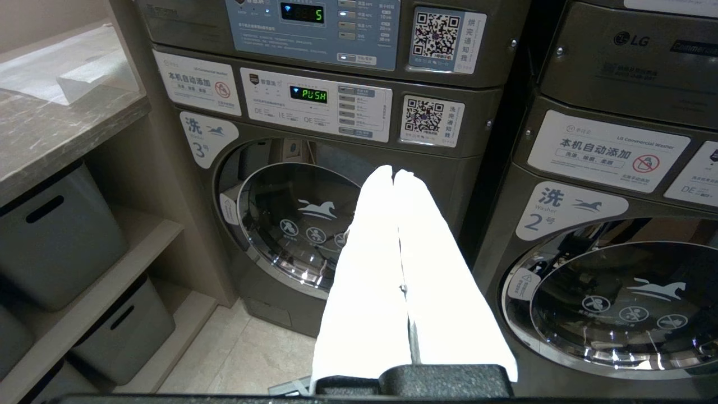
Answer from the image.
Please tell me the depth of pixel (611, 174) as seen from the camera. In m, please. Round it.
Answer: About 0.58 meters.
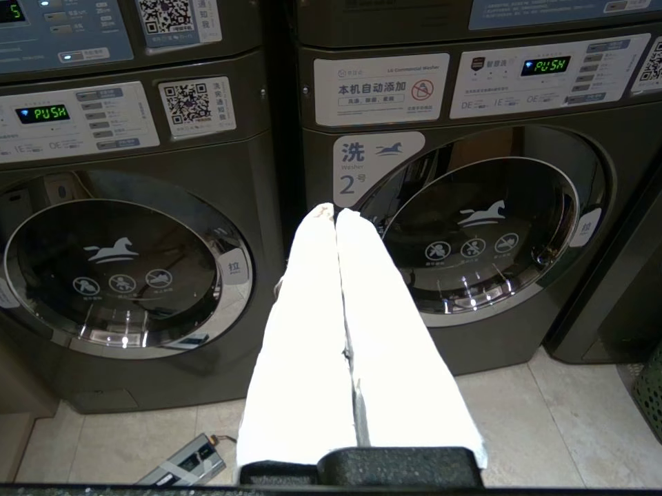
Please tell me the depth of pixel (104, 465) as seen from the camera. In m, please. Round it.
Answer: About 1.15 meters.
